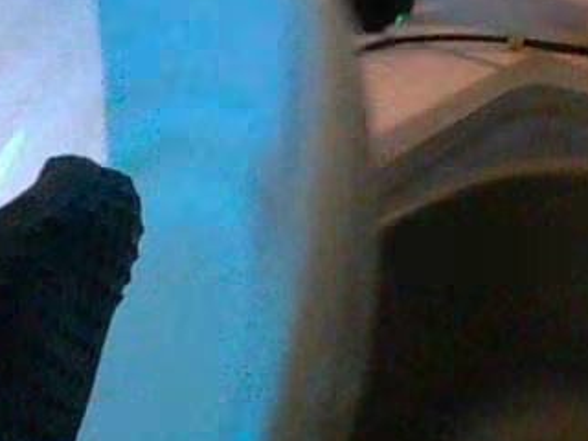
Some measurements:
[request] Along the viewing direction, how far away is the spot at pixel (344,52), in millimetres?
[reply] Maybe 72 mm.
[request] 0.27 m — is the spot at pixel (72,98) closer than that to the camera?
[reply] Yep.
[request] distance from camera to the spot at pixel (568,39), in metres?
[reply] 0.459 m.
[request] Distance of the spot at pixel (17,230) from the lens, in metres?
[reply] Maybe 0.080 m.
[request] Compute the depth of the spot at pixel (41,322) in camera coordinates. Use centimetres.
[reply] Looks like 7.5 cm.
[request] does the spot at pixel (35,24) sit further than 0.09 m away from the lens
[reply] Yep.
